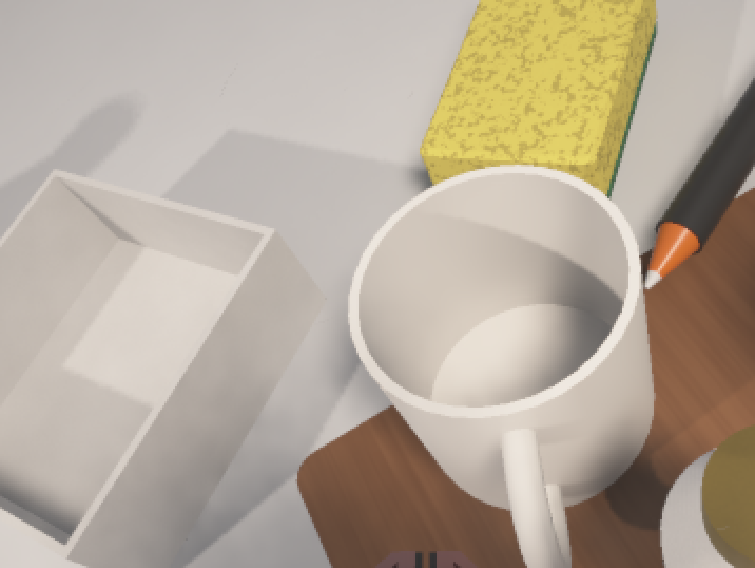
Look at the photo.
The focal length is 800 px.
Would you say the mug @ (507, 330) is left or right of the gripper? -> Right
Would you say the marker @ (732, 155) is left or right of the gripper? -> Right
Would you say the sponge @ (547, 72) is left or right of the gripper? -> Right
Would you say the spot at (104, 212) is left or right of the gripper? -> Left
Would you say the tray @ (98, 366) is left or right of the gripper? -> Left
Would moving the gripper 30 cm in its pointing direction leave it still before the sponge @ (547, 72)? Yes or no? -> No
